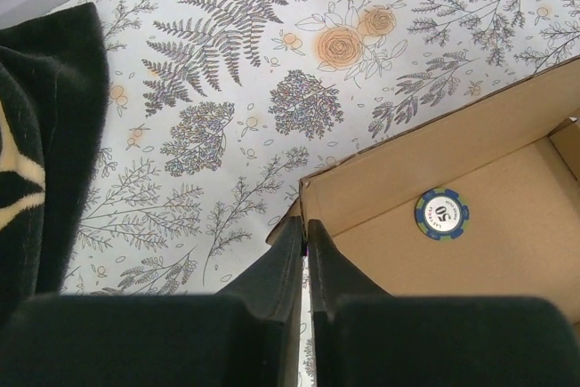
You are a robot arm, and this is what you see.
sideways alignment to the box at (559, 244): 7.3 inches right
sideways offset of the black plush blanket at (19, 77) from fingertips: 9.4 inches left
axial distance tip to the box at (559, 244): 2.4 inches
forward distance from the gripper tips along the gripper's axis to the black plush blanket at (19, 77): 7.0 inches
